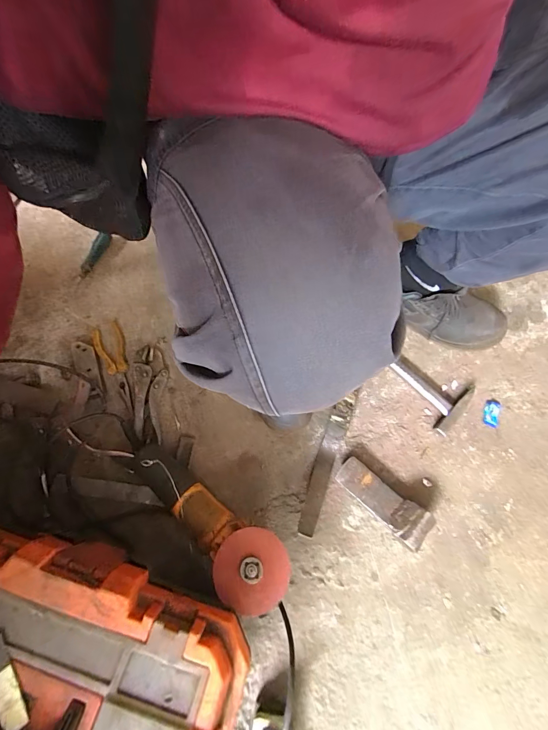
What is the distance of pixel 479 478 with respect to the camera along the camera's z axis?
0.59m

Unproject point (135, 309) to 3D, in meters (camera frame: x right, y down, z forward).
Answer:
(-0.288, -0.116, 0.711)

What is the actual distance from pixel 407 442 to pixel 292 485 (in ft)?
0.73

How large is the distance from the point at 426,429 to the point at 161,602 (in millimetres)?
493

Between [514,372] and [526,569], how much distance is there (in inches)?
13.47

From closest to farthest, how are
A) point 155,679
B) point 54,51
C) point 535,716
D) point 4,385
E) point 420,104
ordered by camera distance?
point 54,51 → point 420,104 → point 155,679 → point 535,716 → point 4,385

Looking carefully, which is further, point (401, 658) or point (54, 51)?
point (401, 658)

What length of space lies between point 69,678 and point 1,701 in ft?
0.19

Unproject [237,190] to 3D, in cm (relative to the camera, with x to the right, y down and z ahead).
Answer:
(-1.9, -9.1, 17.8)

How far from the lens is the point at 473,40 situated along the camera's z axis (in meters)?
0.26

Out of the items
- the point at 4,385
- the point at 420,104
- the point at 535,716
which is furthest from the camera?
the point at 4,385

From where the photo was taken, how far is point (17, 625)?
0.32 metres

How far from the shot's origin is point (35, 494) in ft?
1.81

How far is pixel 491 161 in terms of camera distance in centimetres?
35.4

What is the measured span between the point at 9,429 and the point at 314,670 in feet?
2.00

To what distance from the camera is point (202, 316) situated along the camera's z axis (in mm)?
186

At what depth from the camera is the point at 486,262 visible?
0.46 metres

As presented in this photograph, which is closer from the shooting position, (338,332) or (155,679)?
(338,332)

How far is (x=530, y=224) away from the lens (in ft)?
1.29

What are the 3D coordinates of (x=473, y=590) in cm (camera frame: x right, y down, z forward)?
(30.2, 34.1, 51.6)

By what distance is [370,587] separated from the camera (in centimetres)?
51.5

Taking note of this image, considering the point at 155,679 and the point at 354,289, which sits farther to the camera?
the point at 155,679

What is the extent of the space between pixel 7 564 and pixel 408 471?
22.07 inches
